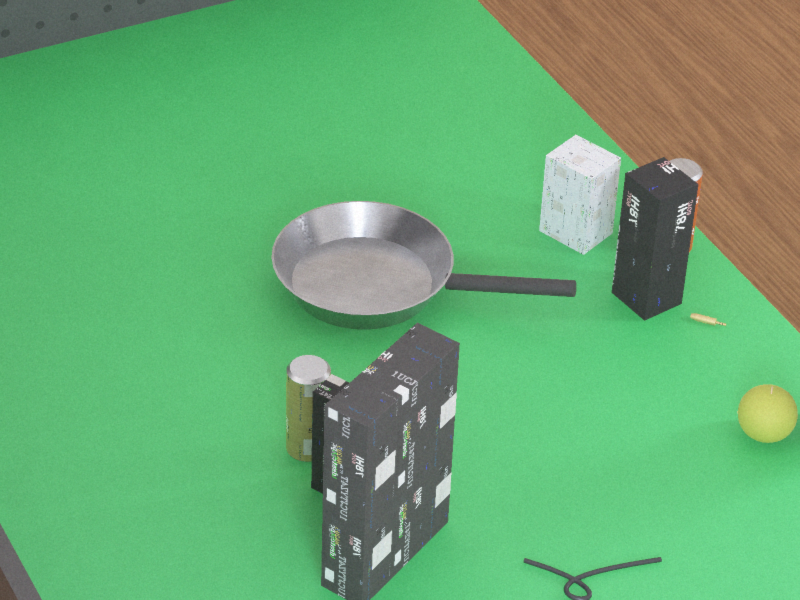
Quick one: depth of the can at (x=301, y=403)? A rough figure will do. Use a full sentence. The z-distance from the camera to the can at (x=301, y=403) is 2.9 m.
Kindly provide the distance between the can at (x=301, y=403) and the box at (x=654, y=238). A rough figure will do. Use a full sentence. The 3D distance between the can at (x=301, y=403) and the box at (x=654, y=238) comes to 0.5 m.
Quick check: width of the box at (x=654, y=238)? A rough figure will do. Use a full sentence. Edge to edge, the box at (x=654, y=238) spans 0.1 m.
Work out how long the box at (x=654, y=238) is. A rough figure will do. Use a full sentence. Measured along its longest side, the box at (x=654, y=238) is about 0.2 m.
From the camera, how far is the box at (x=654, y=238)? A rough figure will do. Use a full sentence. The camera is separated from the box at (x=654, y=238) by 3.1 m.
How far does the camera sit from the pan? A rough figure will do. Use a full sentence. The distance from the camera to the pan is 3.3 m.
